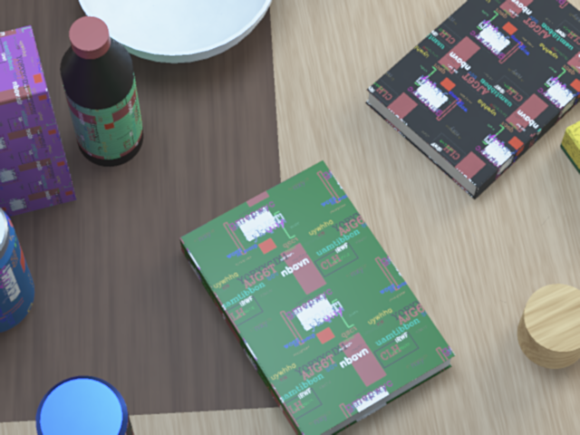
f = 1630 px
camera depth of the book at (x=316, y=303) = 130 cm
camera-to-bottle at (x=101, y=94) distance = 127 cm
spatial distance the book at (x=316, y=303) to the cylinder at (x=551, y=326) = 19 cm
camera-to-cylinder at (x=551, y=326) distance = 128 cm
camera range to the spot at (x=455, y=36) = 141 cm
